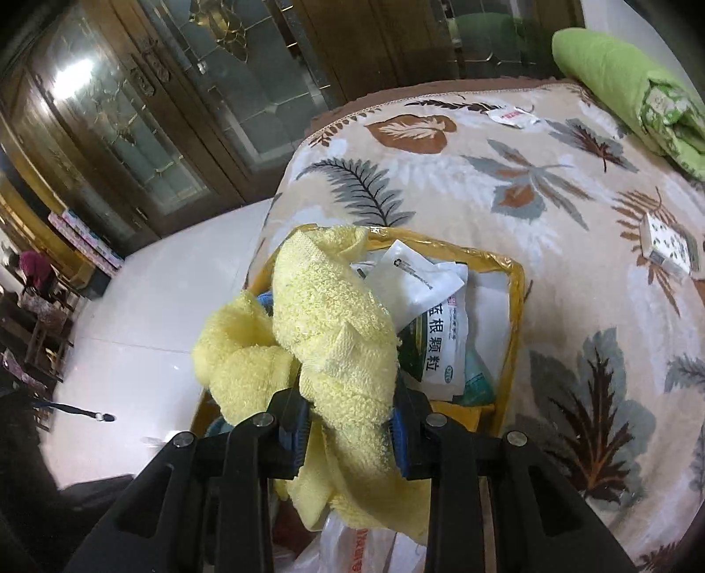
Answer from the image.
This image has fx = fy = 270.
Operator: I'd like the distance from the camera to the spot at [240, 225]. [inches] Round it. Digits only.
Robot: 47
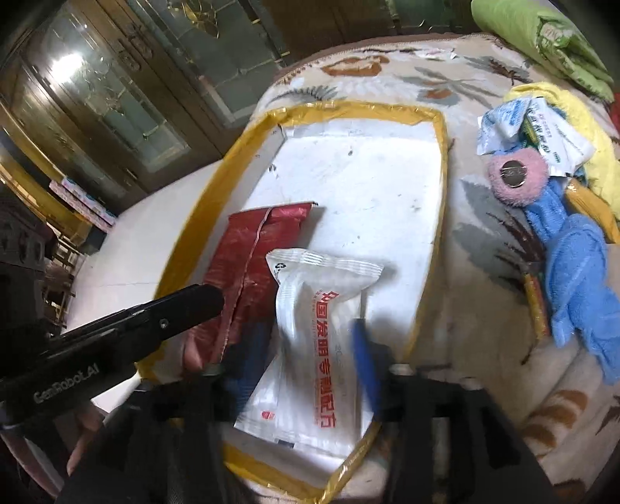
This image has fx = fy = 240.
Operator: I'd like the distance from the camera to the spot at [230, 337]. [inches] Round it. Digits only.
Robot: 6
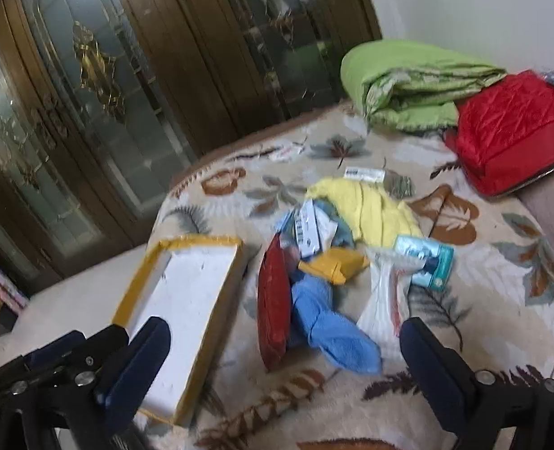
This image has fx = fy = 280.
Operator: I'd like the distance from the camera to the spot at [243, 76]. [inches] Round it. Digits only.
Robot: 42
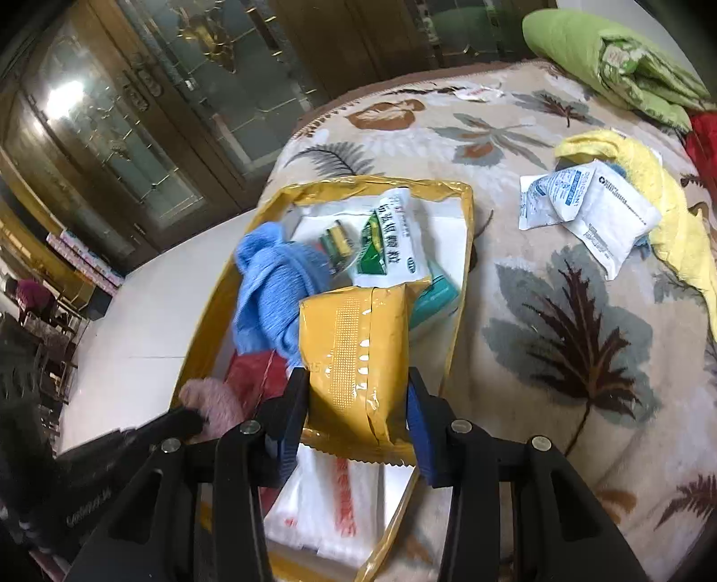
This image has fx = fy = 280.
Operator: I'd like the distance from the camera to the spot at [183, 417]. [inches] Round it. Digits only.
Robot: 5
